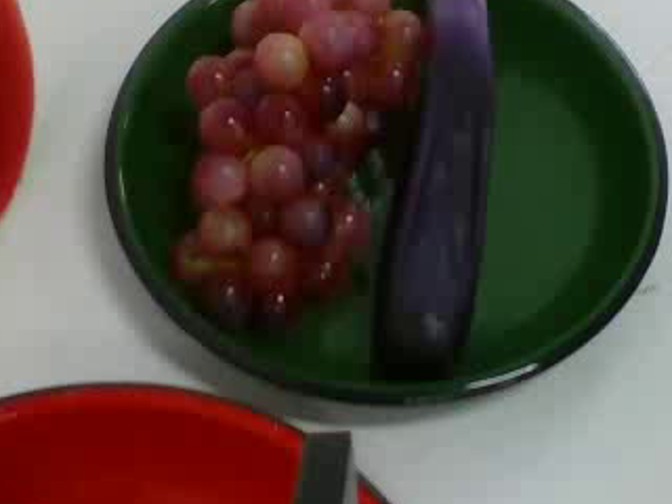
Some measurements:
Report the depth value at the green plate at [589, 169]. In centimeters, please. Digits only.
53.1
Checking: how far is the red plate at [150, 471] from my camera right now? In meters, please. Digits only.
0.446
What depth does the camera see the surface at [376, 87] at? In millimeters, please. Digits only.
517
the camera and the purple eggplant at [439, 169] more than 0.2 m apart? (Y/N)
Y
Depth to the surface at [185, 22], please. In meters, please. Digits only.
0.533
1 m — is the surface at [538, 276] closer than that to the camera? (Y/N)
Y
